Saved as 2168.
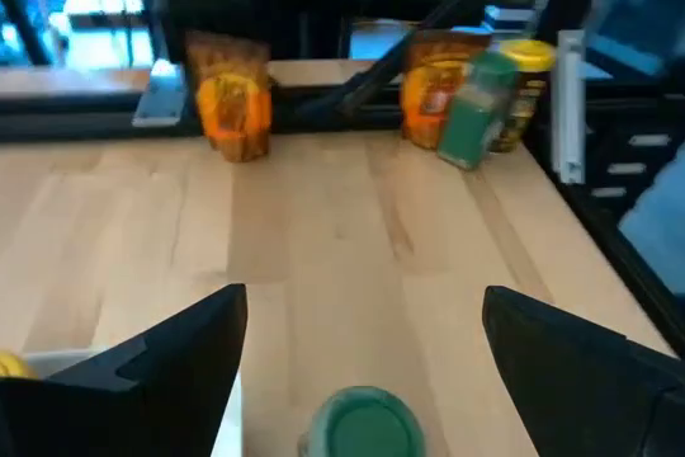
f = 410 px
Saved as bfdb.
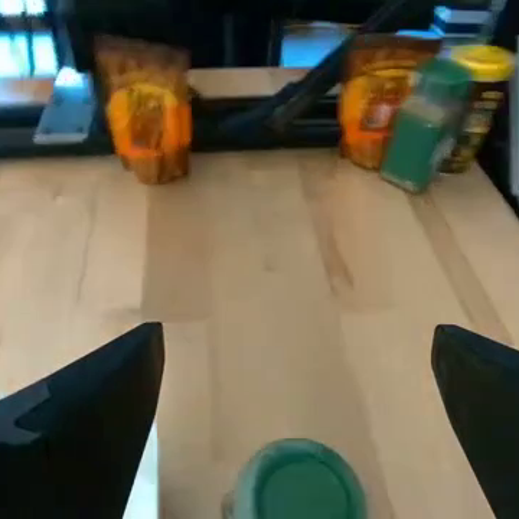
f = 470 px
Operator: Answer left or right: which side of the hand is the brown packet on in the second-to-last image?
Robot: Left.
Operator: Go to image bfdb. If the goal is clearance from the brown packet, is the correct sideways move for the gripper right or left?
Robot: Right.
